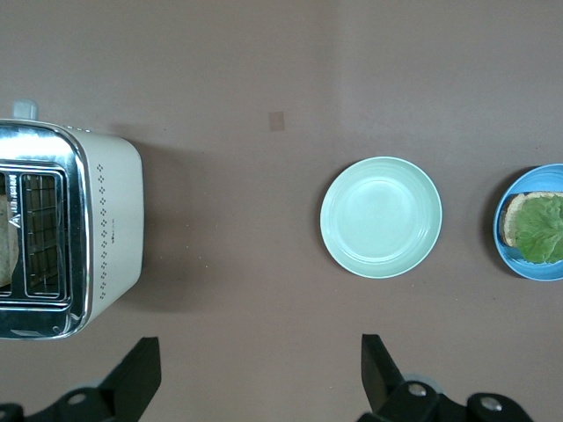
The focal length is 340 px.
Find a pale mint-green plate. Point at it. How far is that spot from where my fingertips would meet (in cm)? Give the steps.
Where the fingertips would meet: at (262, 343), depth ≈ 16.4 cm
Pale mint-green plate: at (382, 206), depth ≈ 56.0 cm
Forward = object depth - fingertip depth = 56.0 - 16.4 = 39.6 cm
Right of the fingertips ≈ 17.1 cm
Down from the fingertips ≈ -7.6 cm
Total distance = √(forward² + right² + down²) = √(39.6² + 17.1² + (-7.6)²) = 43.8 cm
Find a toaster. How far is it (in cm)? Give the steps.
Position in the image: (73, 215)
Opposite edges: (72, 127), (72, 334)
Apparent size = 334 - 127 = 207 px
Real size ≈ 23.8 cm
Distance from the camera = focal length × real size / apparent size = 340 × 23.8 / 207 = 39.1 cm
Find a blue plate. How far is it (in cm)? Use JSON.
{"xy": [546, 178], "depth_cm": 56.3}
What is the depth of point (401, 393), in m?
0.104
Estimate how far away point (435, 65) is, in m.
0.540
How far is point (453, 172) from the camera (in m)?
0.565
